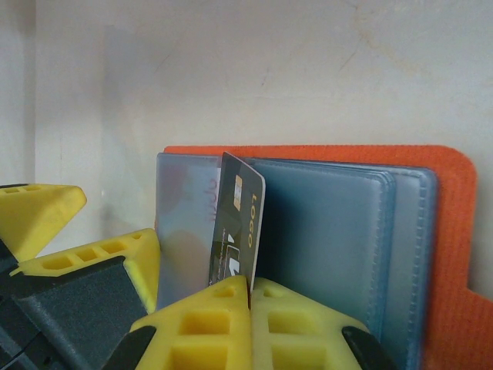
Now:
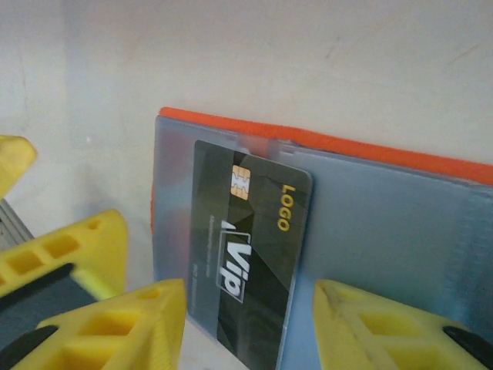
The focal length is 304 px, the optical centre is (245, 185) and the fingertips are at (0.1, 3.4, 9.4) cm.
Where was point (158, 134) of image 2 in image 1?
[159, 170]
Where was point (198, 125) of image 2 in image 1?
[189, 155]
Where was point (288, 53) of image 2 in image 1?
[237, 89]
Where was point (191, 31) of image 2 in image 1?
[174, 88]
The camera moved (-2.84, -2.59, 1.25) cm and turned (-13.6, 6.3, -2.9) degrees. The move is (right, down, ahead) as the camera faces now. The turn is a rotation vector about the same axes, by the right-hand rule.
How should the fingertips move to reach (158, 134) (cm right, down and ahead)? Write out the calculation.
In image 1: (159, 170)
Lens distortion: small
Corrected for the turn = (159, 170) rotated by (13.6, -6.3, 2.9) degrees = (120, 88)
Shift in y = 88 − 134 = -46 px
Pixels from centre = 88 − 185 = -97 px
Depth = (focal length × move down − pixels from centre × move ahead) ÷ shift = (304 × (-2.59) − (-97) × 1.25) ÷ (-46) = (-787.36 − (-121.25)) ÷ (-46) = -666.11 ÷ (-46) = 14.5 cm
Right of the camera = (x − centre x) × depth ÷ focal length = (158 − 245) × 14.5 ÷ 304 = -4.1 cm
Down from the camera = (y − centre y) × depth ÷ focal length = (134 − 185) × 14.5 ÷ 304 = -2.4 cm
From the fingertips = (right, down, depth) − fingertips = (-4.1, -2.4, 14.5) − (0.1, 3.4, 9.4) = (-4.2, -5.8, 5.1) cm
Between the fingers? no
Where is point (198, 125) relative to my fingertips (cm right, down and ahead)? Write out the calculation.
In image 1: (189, 155)
Lens distortion: small
Corrected for the turn = (189, 155) rotated by (13.6, -6.3, 2.9) degrees = (153, 73)
Shift in y = 73 − 125 = -52 px
Pixels from centre = 73 − 185 = -112 px
Depth = (focal length × move down − pixels from centre × move ahead) ÷ shift = (304 × (-2.59) − (-112) × 1.25) ÷ (-52) = (-787.36 − (-140)) ÷ (-52) = -647.36 ÷ (-52) = 12.4 cm
Right of the camera = (x − centre x) × depth ÷ focal length = (198 − 245) × 12.4 ÷ 304 = -1.9 cm
Down from the camera = (y − centre y) × depth ÷ focal length = (125 − 185) × 12.4 ÷ 304 = -2.4 cm
From the fingertips = (right, down, depth) − fingertips = (-1.9, -2.4, 12.4) − (0.1, 3.4, 9.4) = (-2.0, -5.8, 3.0) cm
Between the fingers? no
